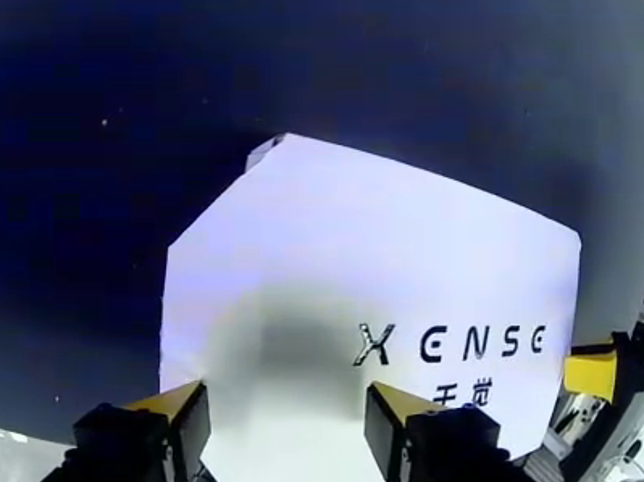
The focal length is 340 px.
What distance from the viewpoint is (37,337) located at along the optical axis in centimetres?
12.0

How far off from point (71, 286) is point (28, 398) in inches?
3.36

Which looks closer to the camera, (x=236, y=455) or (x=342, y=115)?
(x=236, y=455)

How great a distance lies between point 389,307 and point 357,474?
0.074 m

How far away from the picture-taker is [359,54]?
142 millimetres

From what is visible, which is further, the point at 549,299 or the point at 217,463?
the point at 549,299

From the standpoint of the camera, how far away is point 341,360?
11.5 cm

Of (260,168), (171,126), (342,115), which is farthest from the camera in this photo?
(342,115)

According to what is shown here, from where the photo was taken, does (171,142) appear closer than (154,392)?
Yes

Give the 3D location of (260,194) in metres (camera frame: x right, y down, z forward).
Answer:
(-0.019, -0.015, 0.103)

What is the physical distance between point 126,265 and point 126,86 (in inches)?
3.04

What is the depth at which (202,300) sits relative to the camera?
10.6 centimetres

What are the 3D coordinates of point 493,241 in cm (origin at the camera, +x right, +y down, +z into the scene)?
(7.6, -0.1, 13.9)

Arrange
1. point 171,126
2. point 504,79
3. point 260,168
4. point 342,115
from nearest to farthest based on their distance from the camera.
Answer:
1. point 260,168
2. point 171,126
3. point 342,115
4. point 504,79

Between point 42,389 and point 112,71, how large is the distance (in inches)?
6.52

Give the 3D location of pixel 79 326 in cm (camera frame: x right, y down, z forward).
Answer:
(-11.3, 3.9, 12.7)

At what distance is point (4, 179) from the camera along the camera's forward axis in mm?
100

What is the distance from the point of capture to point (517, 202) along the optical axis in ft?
0.649

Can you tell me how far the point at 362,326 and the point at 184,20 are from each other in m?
0.143

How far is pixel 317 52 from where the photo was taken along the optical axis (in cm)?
13.6

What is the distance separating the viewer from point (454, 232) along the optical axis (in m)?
0.131

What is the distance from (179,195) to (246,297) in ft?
0.190

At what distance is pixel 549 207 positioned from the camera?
8.36 inches
